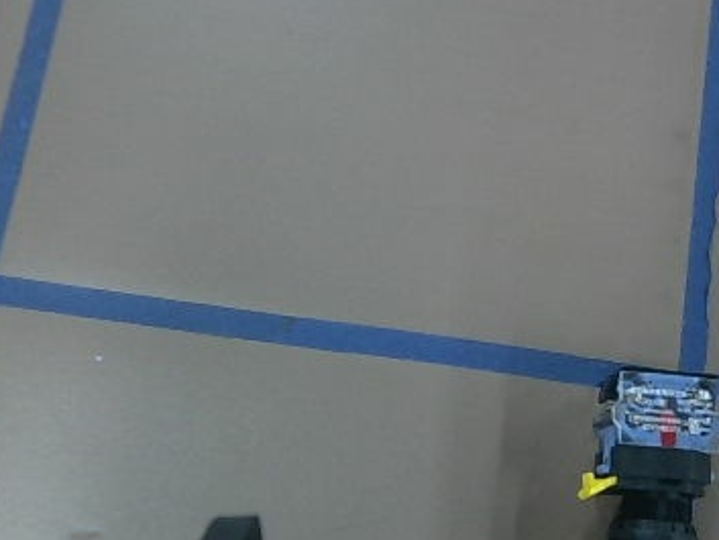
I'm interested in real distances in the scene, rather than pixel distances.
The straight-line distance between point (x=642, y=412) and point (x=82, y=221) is 0.194 m.
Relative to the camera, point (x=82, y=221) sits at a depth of 0.332 m.
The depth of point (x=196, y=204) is 0.333 m.
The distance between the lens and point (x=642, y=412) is 0.286 m.
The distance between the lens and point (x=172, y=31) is 0.348 m.
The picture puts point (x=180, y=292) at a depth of 0.326 m.
